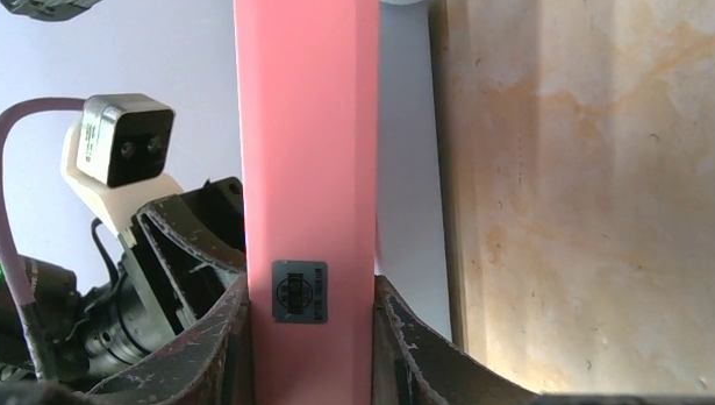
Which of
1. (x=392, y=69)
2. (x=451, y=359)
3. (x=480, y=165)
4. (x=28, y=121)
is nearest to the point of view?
(x=451, y=359)

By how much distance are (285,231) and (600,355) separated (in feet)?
0.299

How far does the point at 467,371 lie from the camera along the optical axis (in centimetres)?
8.2

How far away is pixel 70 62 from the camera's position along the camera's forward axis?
684 mm

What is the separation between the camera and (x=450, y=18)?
0.179 m

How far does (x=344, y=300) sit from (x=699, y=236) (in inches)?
2.89

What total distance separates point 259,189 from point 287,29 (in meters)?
0.033

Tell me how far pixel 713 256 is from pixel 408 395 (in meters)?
0.072

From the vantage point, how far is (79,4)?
1.150 ft

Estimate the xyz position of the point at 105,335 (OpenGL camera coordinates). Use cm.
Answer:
(-14.2, -7.5, -27.3)

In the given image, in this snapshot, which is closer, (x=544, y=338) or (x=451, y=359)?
(x=451, y=359)

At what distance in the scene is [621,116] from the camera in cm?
11.6

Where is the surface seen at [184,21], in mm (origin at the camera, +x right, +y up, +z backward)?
(-252, 262, -721)

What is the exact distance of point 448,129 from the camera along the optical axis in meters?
0.194

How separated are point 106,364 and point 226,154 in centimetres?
51.9

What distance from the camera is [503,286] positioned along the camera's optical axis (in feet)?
0.577

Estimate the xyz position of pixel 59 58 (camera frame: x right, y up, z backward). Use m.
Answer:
(-0.415, 0.200, -0.679)

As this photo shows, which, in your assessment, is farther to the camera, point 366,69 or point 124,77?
point 124,77

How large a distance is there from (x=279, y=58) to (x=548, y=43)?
74 mm

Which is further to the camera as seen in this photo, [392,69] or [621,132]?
[392,69]

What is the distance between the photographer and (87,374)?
280 millimetres

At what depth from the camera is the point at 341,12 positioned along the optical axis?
0.329 feet

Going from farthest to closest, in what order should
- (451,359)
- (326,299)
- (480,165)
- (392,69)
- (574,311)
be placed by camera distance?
(392,69) → (480,165) → (574,311) → (326,299) → (451,359)
